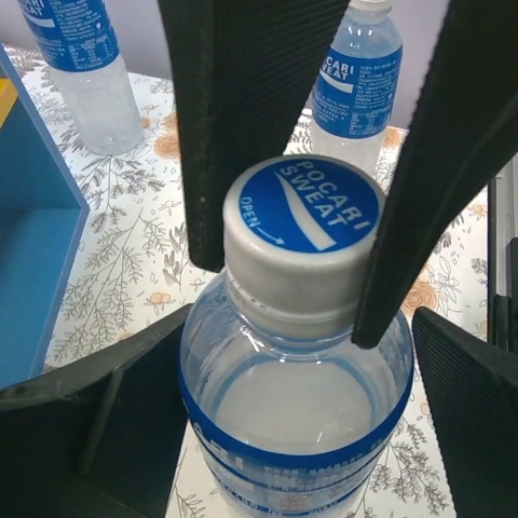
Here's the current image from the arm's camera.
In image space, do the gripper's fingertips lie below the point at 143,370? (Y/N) N.
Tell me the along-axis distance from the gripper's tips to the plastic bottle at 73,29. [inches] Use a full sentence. Along the gripper's pointing direction, the plastic bottle at 73,29 lies ahead of the fingertips by 11.2 in.
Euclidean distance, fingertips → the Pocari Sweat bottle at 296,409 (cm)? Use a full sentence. The Euclidean distance from the gripper fingertips to the Pocari Sweat bottle at 296,409 is 6.1 cm.
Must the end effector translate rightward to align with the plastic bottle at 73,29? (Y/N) N
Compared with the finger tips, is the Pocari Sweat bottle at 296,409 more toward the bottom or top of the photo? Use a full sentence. The Pocari Sweat bottle at 296,409 is closer to the bottom edge than the finger tips.
